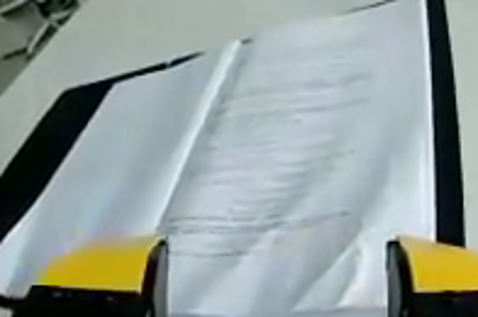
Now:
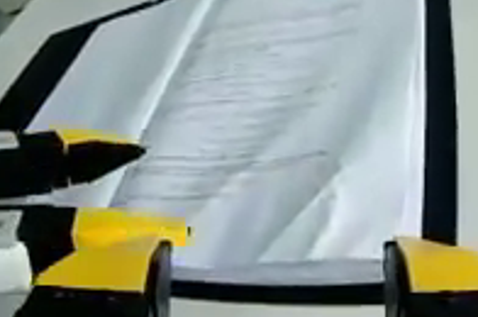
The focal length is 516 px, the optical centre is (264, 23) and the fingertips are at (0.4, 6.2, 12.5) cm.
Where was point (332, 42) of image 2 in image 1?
[347, 111]
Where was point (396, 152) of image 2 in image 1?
[412, 210]
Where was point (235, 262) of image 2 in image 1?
[269, 311]
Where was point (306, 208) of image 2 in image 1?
[334, 264]
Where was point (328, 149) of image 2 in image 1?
[350, 210]
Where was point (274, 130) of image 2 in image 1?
[299, 192]
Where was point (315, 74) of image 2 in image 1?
[334, 141]
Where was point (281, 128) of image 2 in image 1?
[305, 190]
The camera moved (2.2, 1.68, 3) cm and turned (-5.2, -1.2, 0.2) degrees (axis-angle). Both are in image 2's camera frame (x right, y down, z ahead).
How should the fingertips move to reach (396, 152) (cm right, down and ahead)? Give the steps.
Same point in image 1: (412, 210)
Lens distortion: too large to triangulate
Depth by eye ≈ 22.5 cm
Right of the camera ≈ 6.0 cm
Down from the camera ≈ 5.9 cm
Offset = (right, down, depth) - fingertips = (6.0, 5.9, 22.5) - (0.4, 6.2, 12.5) = (5.6, -0.3, 10.0) cm
Would closing now pinch that exact spot? no
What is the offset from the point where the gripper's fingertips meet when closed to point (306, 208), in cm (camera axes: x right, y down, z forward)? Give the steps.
Same point in image 1: (334, 264)
Lens distortion: too large to triangulate
Depth by eye ≈ 22.2 cm
Right of the camera ≈ 1.9 cm
Down from the camera ≈ 8.4 cm
Offset = (right, down, depth) - fingertips = (1.9, 8.4, 22.2) - (0.4, 6.2, 12.5) = (1.5, 2.2, 9.7) cm
Would closing now pinch that exact spot? no
